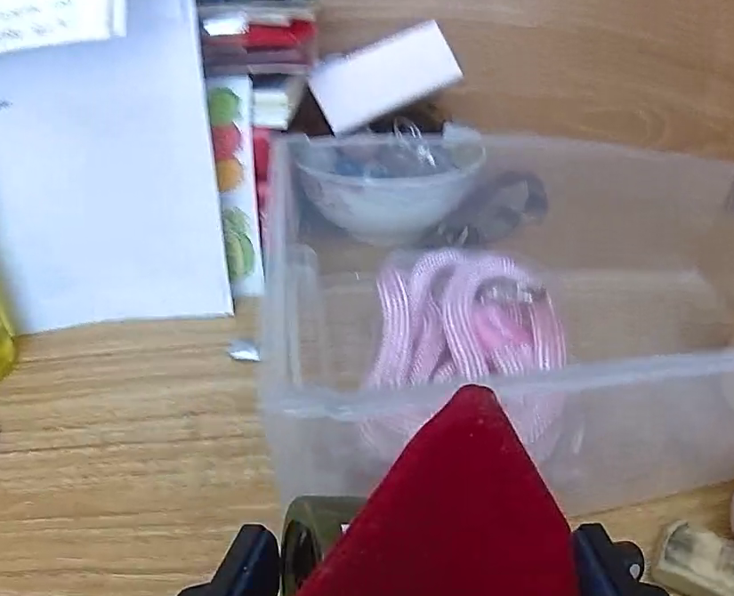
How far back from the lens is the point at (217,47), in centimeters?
Estimated at 20.4 centimeters.

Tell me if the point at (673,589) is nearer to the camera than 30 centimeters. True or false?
true

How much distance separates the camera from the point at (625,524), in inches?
Depth: 6.4 inches.

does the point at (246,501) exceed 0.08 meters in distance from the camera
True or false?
true

